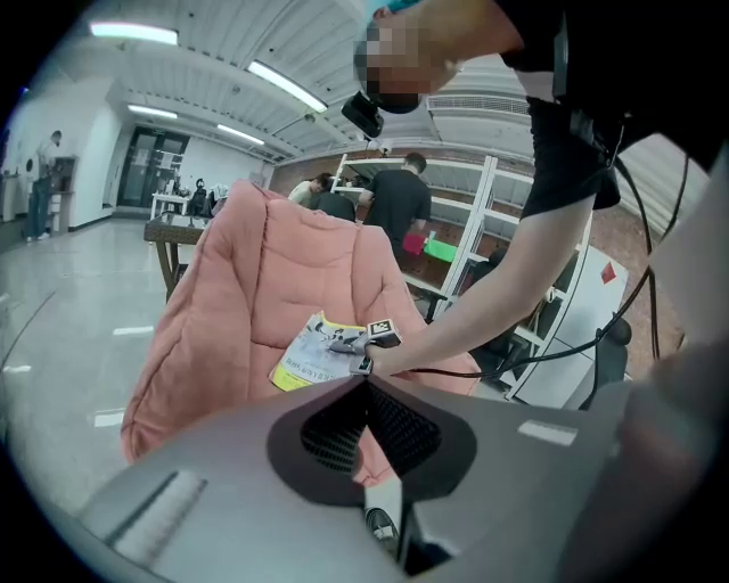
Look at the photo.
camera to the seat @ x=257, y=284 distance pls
Around 0.472 metres.
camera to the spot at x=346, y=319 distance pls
Around 0.628 metres.
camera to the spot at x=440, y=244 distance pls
Around 1.547 metres.
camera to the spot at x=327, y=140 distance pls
Around 2.877 metres.
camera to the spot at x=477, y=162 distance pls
Around 1.753 metres.
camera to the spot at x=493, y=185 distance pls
Around 1.383 metres.
